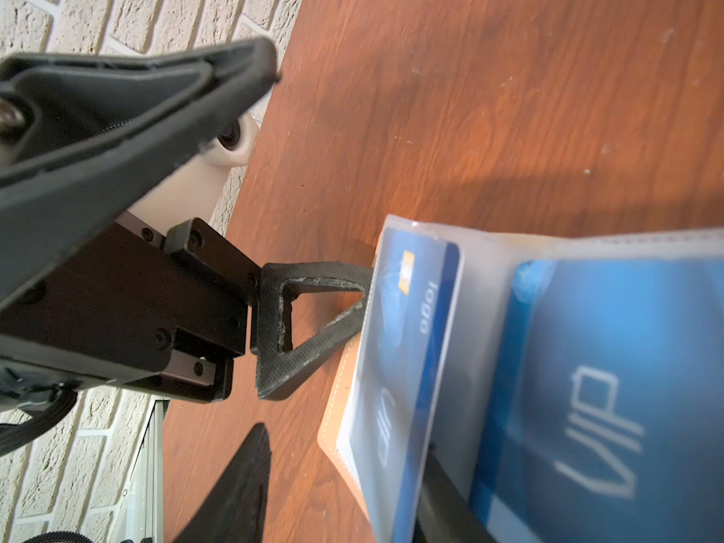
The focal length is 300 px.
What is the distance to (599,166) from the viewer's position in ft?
0.291

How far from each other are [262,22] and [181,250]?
18.85 inches

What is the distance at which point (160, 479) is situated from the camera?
1.231 ft

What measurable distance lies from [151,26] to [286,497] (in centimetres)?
53.0

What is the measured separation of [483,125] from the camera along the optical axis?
0.399 ft

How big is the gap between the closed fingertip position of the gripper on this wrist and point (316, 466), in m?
0.069

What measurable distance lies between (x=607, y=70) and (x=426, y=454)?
0.108 m

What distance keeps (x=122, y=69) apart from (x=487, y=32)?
133 mm

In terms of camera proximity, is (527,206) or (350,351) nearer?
(527,206)

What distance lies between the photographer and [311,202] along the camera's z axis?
0.745 feet

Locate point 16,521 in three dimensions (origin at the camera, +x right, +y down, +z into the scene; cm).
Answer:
(-54.4, 36.9, 43.4)

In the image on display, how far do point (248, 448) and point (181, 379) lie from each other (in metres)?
0.073

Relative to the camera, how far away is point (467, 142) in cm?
12.6

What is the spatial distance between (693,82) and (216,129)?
10.7 centimetres

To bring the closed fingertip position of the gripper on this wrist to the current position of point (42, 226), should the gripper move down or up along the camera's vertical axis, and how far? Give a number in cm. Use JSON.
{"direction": "up", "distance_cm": 5.7}

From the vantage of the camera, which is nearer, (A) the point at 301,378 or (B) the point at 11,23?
(A) the point at 301,378

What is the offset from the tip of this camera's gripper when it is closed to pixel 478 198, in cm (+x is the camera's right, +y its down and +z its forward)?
(5.1, -7.4, 2.1)

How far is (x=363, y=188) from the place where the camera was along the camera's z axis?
178 millimetres

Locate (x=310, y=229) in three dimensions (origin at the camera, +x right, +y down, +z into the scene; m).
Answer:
(-0.039, -0.029, 0.220)

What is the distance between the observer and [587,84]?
0.311ft

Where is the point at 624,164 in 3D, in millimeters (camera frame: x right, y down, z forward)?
(67, -26, 85)

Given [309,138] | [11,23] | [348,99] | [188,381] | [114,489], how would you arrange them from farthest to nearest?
[114,489], [11,23], [309,138], [348,99], [188,381]

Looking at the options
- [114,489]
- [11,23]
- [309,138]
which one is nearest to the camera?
[309,138]

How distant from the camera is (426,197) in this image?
137 mm

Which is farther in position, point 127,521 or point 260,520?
point 127,521

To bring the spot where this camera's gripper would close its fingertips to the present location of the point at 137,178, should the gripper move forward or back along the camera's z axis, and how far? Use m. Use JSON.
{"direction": "back", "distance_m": 0.042}

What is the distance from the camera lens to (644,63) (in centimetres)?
8.5
